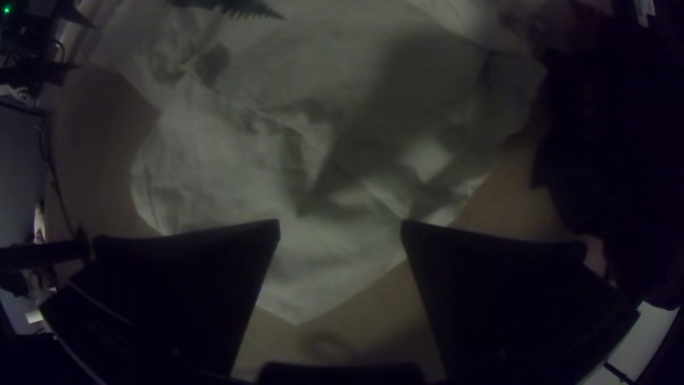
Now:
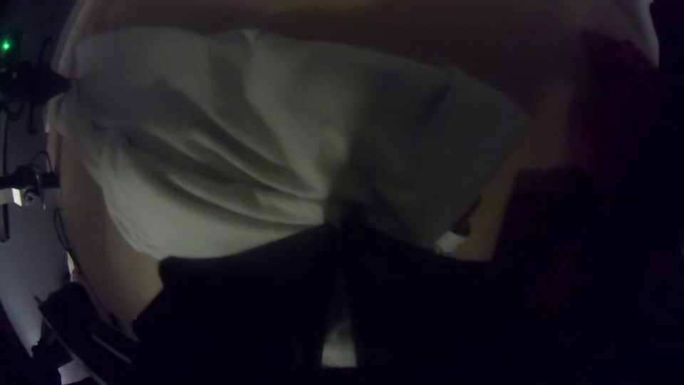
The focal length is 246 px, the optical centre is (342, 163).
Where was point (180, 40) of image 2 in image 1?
out of view
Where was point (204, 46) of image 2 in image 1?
out of view
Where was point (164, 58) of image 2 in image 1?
out of view
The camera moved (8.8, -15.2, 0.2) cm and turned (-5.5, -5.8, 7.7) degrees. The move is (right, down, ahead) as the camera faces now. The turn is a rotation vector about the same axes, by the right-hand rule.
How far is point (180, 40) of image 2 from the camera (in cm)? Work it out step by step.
In image 1: out of view, so can't triangulate
Estimated depth ≈ 12.7 cm
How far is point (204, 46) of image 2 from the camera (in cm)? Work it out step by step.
In image 1: out of view, so can't triangulate
Estimated depth ≈ 12.5 cm
